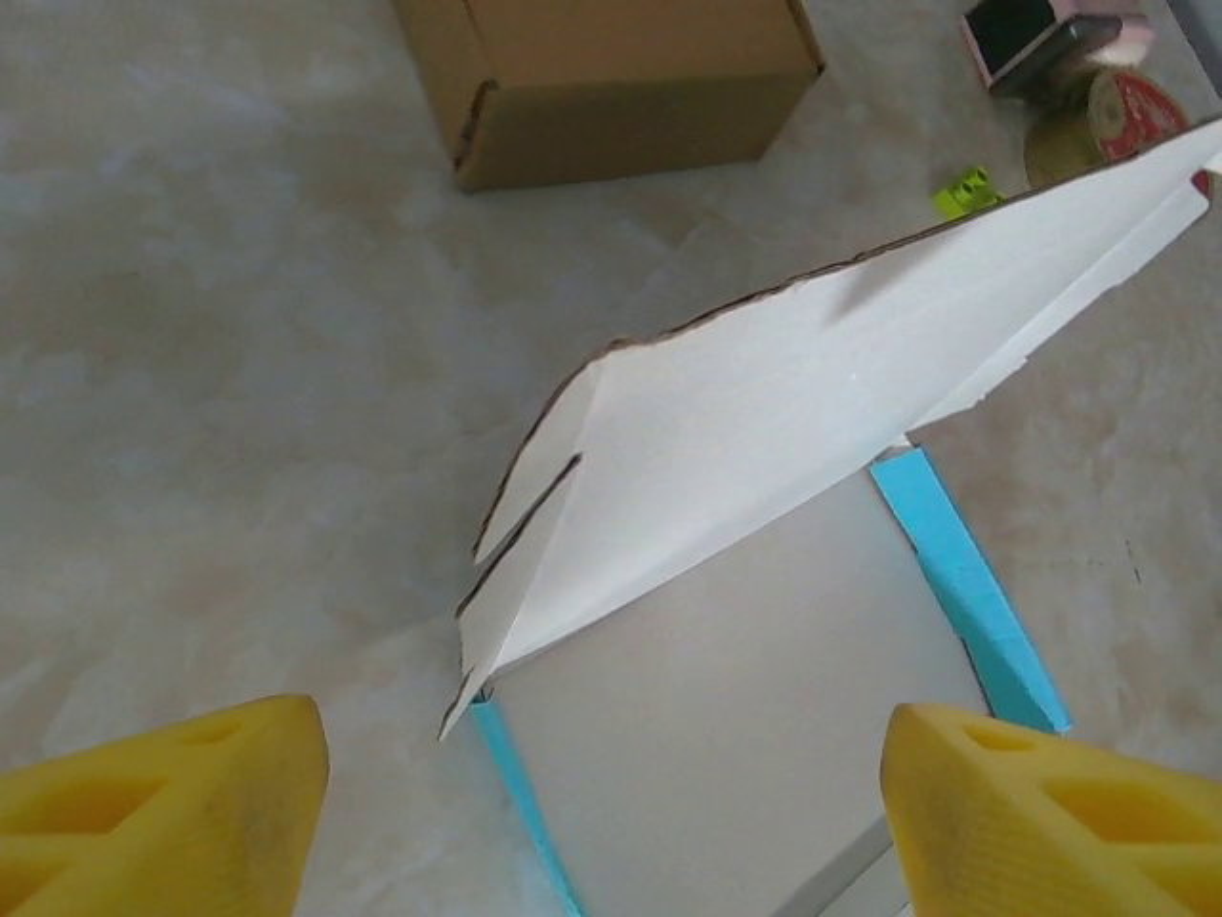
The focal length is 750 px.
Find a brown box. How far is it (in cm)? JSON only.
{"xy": [611, 77], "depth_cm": 26.3}
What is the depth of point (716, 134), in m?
0.315
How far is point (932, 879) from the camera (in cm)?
8.2
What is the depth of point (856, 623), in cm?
30.1
